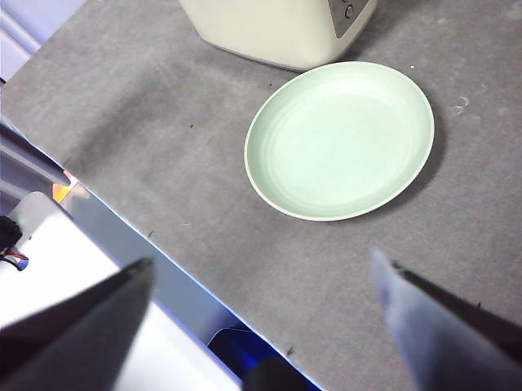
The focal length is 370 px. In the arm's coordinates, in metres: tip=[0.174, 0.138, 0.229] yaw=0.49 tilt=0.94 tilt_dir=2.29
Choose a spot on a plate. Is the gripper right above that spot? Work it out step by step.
Plate: pixel (339, 140)
Going straight down, the gripper lands at: (342, 351)
Error right in the picture ≈ 0.020 m
Error up in the picture ≈ 0.214 m
Picture right, in the arm's axes = (cos(yaw), sin(yaw)) = (cos(0.49), sin(0.49)) = (0.882, 0.471)
Picture up, in the arm's axes = (-sin(yaw), cos(yaw)) = (-0.471, 0.882)
Move = error right × picture right + error up × picture up = 0.020 × (0.882, 0.471) + 0.214 × (-0.471, 0.882) = (-0.083, 0.198) m
New position = tip + move = (0.174, 0.138) + (-0.083, 0.198) = (0.091, 0.336) m
Length of the move = √((-0.083)² + 0.198²) = 0.215 m
Lined up (within 0.02 m)? 0.215 ≥ 0.02, so no
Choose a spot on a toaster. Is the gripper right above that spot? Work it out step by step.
Toaster: pixel (292, 34)
Going straight down, the gripper lands at: (342, 351)
Error right in the picture ≈ -0.012 m
Error up in the picture ≈ 0.313 m
Picture right, in the arm's axes = (cos(yaw), sin(yaw)) = (cos(0.49), sin(0.49)) = (0.882, 0.471)
Picture up, in the arm's axes = (-sin(yaw), cos(yaw)) = (-0.471, 0.882)
Move = error right × picture right + error up × picture up = -0.012 × (0.882, 0.471) + 0.313 × (-0.471, 0.882) = (-0.158, 0.270) m
New position = tip + move = (0.174, 0.138) + (-0.158, 0.270) = (0.016, 0.408) m
Length of the move = √((-0.158)² + 0.270²) = 0.313 m
Lined up (within 0.02 m)? 0.313 ≥ 0.02, so no
